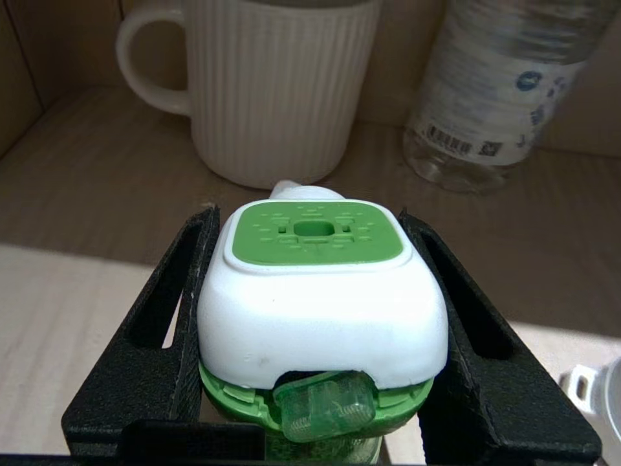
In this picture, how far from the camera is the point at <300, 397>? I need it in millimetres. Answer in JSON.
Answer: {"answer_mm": 76}
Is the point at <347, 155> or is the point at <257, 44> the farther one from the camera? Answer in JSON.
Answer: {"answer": "point at <347, 155>"}
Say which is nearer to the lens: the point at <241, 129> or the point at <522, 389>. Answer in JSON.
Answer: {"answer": "point at <522, 389>"}
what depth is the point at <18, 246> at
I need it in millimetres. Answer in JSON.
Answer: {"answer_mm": 176}
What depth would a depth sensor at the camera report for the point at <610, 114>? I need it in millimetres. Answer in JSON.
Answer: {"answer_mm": 281}
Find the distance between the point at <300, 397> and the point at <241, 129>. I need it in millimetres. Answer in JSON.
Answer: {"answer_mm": 158}
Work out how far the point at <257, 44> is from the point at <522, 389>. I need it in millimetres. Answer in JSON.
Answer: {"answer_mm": 159}
